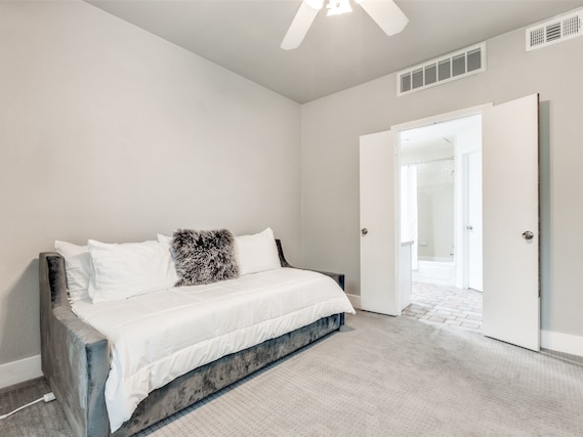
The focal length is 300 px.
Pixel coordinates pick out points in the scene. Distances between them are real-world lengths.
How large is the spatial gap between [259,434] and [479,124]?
15.1 ft

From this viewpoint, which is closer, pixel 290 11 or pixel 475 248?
pixel 290 11

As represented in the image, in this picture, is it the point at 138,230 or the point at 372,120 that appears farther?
the point at 372,120

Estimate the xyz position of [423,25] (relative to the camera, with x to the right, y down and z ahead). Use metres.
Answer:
(1.11, -1.62, 2.49)

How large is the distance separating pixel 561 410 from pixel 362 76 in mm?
3293

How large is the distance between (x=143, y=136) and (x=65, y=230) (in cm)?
97

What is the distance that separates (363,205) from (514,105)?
5.35 feet

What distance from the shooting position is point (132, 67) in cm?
251

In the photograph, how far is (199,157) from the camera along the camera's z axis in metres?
2.98

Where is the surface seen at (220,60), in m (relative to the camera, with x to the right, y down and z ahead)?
(-0.72, -1.61, 3.05)

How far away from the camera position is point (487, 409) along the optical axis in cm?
162

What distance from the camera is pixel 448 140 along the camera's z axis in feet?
17.0

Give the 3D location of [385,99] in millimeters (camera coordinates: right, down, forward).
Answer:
(1082, -1363, 3407)

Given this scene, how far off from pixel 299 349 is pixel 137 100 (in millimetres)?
2489

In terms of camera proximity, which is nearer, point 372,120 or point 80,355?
point 80,355

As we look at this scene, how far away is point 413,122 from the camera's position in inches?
125

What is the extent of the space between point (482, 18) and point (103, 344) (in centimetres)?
341

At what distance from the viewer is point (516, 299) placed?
2461 mm

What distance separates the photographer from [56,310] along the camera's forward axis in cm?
168

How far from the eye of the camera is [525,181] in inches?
95.1

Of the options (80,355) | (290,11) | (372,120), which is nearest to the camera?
(80,355)

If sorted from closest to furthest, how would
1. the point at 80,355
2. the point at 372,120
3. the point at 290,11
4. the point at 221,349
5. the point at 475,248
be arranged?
1. the point at 80,355
2. the point at 221,349
3. the point at 290,11
4. the point at 372,120
5. the point at 475,248

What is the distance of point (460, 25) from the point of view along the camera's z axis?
98.3 inches
